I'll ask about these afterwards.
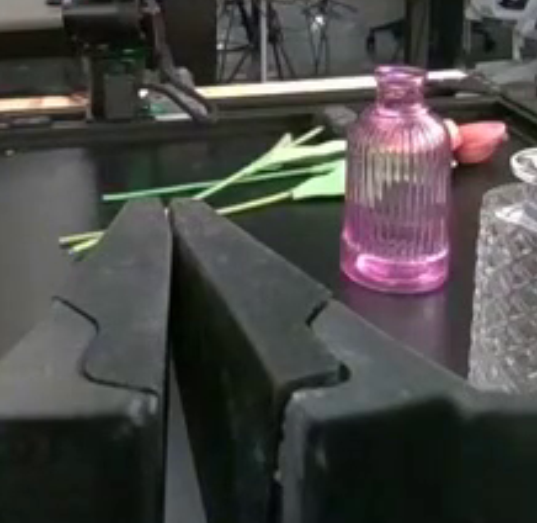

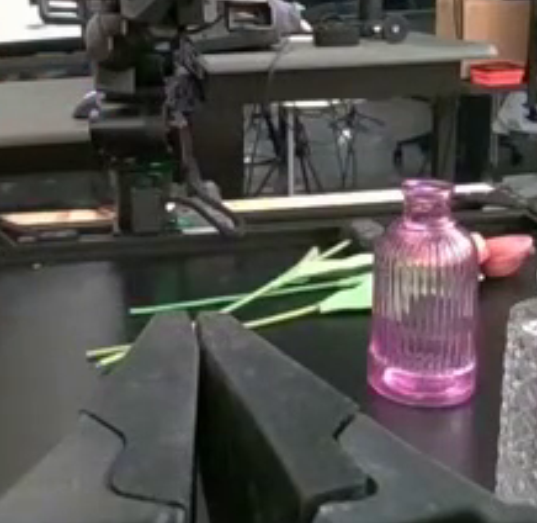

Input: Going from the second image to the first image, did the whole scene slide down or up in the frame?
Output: up
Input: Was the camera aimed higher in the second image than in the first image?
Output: yes
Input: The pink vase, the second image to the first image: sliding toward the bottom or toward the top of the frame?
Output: toward the top
